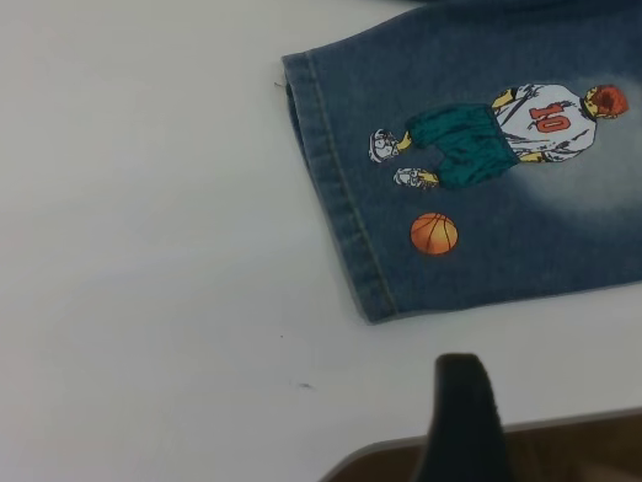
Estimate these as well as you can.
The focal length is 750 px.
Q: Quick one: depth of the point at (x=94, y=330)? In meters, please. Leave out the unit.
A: 0.408
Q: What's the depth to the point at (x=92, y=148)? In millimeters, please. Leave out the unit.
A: 471
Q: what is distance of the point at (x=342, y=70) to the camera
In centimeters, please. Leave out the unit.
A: 47.6
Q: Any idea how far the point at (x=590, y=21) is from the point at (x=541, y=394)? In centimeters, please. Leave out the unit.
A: 24.4
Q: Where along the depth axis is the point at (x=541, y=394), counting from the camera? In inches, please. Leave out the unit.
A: 15.0
